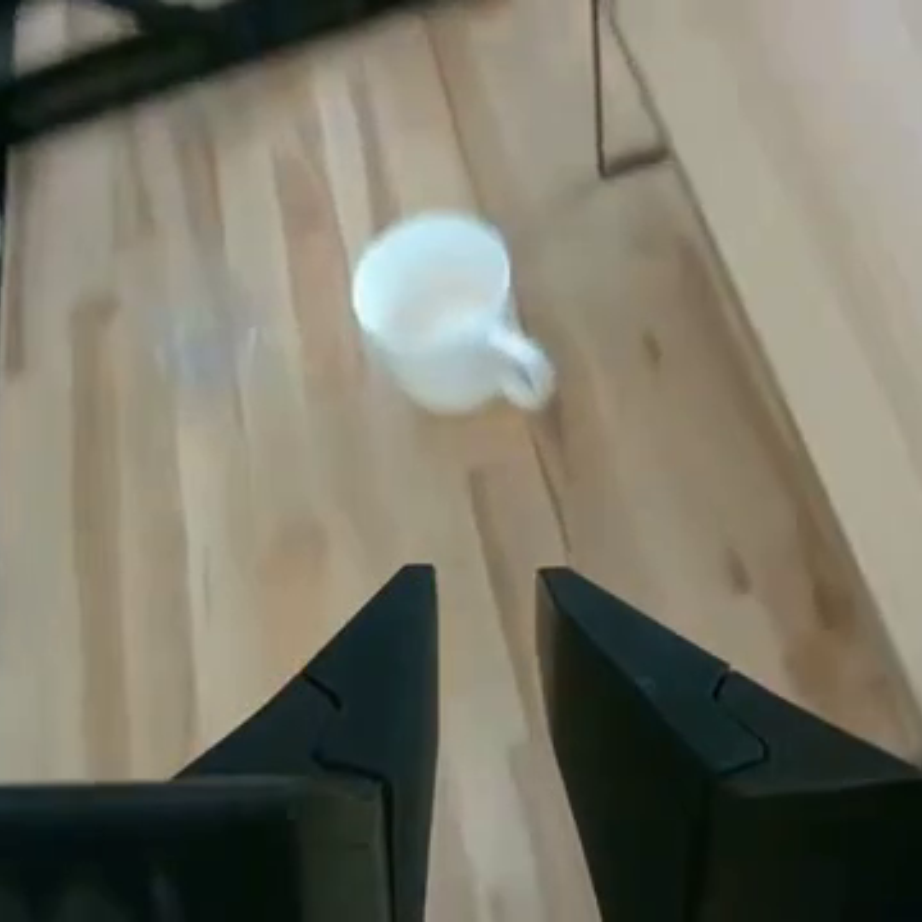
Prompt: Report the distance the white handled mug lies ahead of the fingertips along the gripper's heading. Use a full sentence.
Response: Measured along the approach axis, the fingertips are short of the white handled mug by 0.353 m.

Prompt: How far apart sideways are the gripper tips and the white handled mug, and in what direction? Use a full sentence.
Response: Measured left/right from the fingertips, the white handled mug sits 0.004 m to the left.

